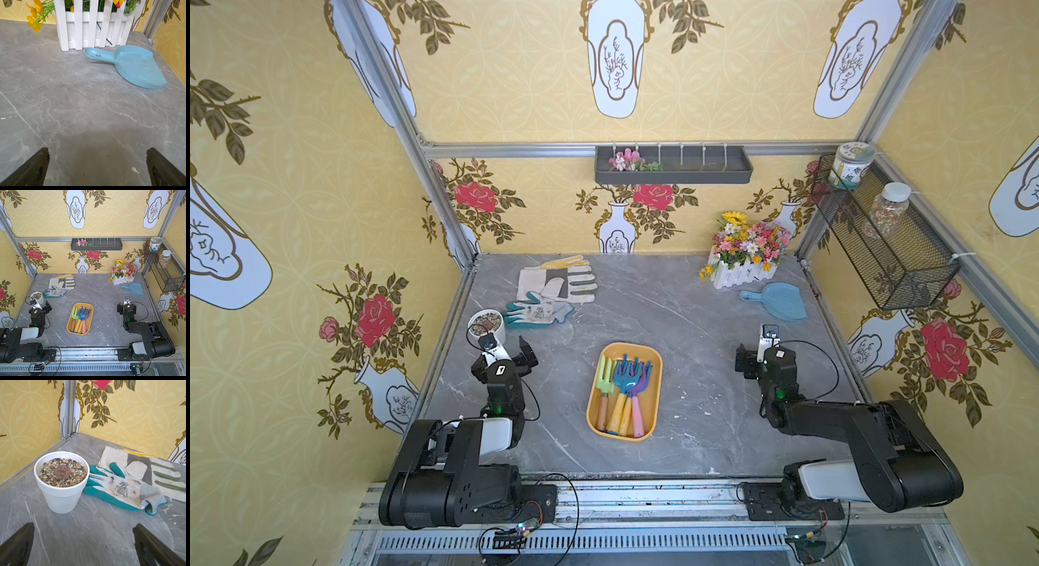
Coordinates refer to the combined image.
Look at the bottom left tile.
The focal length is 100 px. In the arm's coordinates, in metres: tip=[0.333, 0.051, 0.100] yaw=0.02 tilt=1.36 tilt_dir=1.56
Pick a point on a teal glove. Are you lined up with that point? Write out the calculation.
Teal glove: pixel (117, 491)
Where the gripper would land if lowered straight down: (73, 559)
Offset right in the image: about 0.099 m
Offset up in the image: about 0.123 m
Image right, in the arm's axes = (cos(yaw), sin(yaw)) = (cos(0.02), sin(0.02)) = (1.000, 0.020)
Image up, in the arm's axes = (-sin(yaw), cos(yaw)) = (-0.020, 1.000)
Move = offset right * image right + offset up * image up = 0.099 * (1.000, 0.020) + 0.123 * (-0.020, 1.000) = (0.097, 0.125) m
New position = tip + move = (0.333, 0.051) + (0.097, 0.125) = (0.430, 0.176) m
Distance to move = sqrt(0.097^2 + 0.125^2) = 0.158 m
Lined up (within 0.02 m)? 0.158 >= 0.02, so no
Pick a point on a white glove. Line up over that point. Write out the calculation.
White glove: pixel (165, 483)
Where the gripper would land if lowered straight down: (73, 559)
Offset right in the image: about 0.254 m
Offset up in the image: about 0.165 m
Image right, in the arm's axes = (cos(yaw), sin(yaw)) = (cos(0.02), sin(0.02)) = (1.000, 0.020)
Image up, in the arm's axes = (-sin(yaw), cos(yaw)) = (-0.020, 1.000)
Move = offset right * image right + offset up * image up = 0.254 * (1.000, 0.020) + 0.165 * (-0.020, 1.000) = (0.251, 0.170) m
New position = tip + move = (0.333, 0.051) + (0.251, 0.170) = (0.584, 0.221) m
Distance to move = sqrt(0.251^2 + 0.170^2) = 0.303 m
Lined up already (within 0.02 m)? 0.303 >= 0.02, so no
